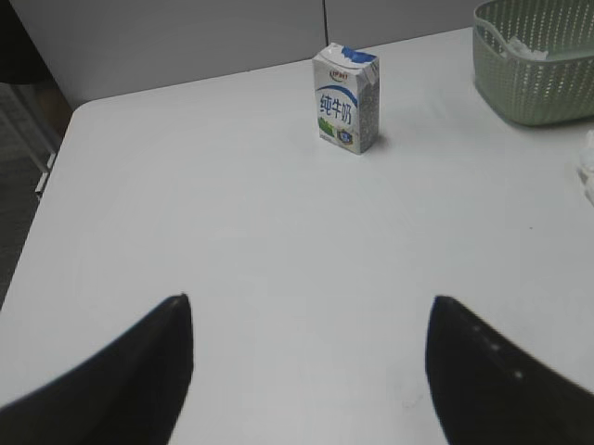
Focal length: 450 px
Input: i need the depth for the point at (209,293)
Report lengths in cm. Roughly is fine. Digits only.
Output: 41
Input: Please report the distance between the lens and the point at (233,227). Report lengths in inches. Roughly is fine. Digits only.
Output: 18
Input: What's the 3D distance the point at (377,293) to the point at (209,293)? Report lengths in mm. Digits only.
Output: 148
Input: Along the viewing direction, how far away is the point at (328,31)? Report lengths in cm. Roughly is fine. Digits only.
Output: 66
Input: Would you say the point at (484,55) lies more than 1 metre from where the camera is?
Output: No.
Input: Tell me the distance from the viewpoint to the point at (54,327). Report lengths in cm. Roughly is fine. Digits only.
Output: 40
